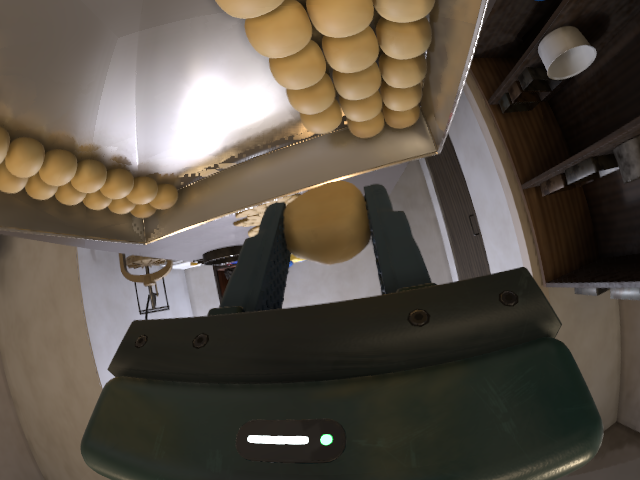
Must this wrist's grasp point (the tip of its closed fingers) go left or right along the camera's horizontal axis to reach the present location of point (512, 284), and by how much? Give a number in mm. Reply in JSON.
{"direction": "right", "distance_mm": 39}

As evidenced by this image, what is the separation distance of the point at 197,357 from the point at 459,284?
6.2cm

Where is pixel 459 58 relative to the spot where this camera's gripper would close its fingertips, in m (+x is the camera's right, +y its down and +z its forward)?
(0.090, -0.107, 0.008)

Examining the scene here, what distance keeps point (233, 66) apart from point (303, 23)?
7.7 cm

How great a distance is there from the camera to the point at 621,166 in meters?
0.749

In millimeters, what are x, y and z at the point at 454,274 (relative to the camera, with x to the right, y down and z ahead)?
(1299, 333, 2677)

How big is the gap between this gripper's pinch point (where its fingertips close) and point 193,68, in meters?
0.153

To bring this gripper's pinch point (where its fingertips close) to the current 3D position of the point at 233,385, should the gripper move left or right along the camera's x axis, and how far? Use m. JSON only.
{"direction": "left", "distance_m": 0.022}

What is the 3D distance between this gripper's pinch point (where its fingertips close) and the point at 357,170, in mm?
197

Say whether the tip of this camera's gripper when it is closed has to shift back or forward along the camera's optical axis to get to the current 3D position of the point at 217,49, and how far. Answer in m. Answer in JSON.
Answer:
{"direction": "forward", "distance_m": 0.021}

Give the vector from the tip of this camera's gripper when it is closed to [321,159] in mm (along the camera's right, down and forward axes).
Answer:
(-2, -80, 193)

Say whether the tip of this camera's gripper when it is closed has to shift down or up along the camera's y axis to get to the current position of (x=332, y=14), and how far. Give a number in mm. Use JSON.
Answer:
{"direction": "up", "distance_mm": 114}

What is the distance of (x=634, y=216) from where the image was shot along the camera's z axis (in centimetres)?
94.3

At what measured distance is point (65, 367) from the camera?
1394mm

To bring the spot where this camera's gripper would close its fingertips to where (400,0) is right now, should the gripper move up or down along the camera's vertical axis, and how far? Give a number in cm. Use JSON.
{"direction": "up", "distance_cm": 12.3}

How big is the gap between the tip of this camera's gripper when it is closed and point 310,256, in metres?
0.032

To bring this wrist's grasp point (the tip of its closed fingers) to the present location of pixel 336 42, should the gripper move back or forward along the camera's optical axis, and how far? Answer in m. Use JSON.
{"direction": "forward", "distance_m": 0.019}

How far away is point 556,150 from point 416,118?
1.767 m

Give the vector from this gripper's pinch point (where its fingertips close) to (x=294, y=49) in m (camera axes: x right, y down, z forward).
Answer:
(-0.020, -0.104, 0.009)

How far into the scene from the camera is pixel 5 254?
1552mm
